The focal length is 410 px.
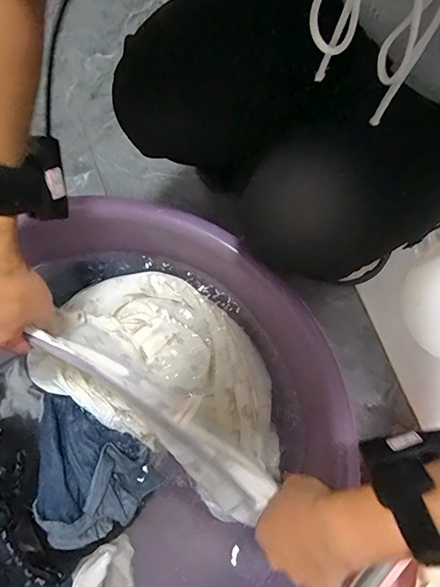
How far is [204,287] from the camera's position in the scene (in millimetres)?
538

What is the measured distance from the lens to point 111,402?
518mm

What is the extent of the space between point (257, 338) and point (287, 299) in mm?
90

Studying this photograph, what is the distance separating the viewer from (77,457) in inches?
18.97

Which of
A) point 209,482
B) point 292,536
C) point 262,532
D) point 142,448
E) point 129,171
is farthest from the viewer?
point 129,171

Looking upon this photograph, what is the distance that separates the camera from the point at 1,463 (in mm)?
495

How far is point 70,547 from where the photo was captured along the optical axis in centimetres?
46.2

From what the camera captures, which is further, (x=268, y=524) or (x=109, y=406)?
(x=109, y=406)

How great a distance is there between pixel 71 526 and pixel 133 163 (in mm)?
540

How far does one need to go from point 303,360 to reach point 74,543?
0.332 metres

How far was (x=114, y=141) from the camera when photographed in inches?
28.00

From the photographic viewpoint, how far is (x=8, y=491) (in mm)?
488

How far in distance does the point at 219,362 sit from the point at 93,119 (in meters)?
0.498

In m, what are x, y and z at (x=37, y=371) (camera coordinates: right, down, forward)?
(-0.232, 0.099, 0.521)

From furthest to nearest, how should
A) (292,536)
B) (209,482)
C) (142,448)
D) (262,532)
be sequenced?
(142,448)
(209,482)
(262,532)
(292,536)

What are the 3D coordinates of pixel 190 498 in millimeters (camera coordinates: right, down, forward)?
(-36, 246, 492)

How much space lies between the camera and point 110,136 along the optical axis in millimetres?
714

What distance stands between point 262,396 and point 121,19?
70.7 cm

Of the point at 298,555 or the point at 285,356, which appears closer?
the point at 298,555

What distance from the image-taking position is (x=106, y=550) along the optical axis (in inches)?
19.22

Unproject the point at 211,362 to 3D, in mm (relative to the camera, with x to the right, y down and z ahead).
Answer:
(-11, 88, 525)

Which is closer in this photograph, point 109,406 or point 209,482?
point 209,482

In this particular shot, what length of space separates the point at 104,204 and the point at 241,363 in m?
0.255
